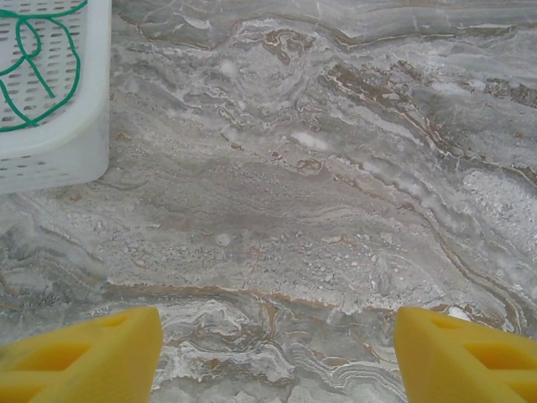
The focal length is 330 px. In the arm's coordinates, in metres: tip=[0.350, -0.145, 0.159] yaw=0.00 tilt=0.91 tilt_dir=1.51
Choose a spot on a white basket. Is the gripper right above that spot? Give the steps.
White basket: at (36, 153)
Where the gripper would land: (261, 348)
Offset right in the image: about -0.112 m
Offset up in the image: about 0.079 m
Image right, in the arm's axes = (cos(yaw), sin(yaw)) = (cos(0.00), sin(0.00)) = (1.000, 0.000)
Image up, in the arm's axes = (-sin(yaw), cos(yaw)) = (0.000, 1.000)
Move = offset right * image right + offset up * image up = -0.112 * (1.000, 0.000) + 0.079 * (0.000, 1.000) = (-0.112, 0.079) m
Target = tip + move = (0.350, -0.145) + (-0.112, 0.079) = (0.238, -0.066) m
Distance to move = sqrt((-0.112)^2 + 0.079^2) = 0.137 m
Lined up (within 0.02 m)? 0.137 >= 0.02, so no
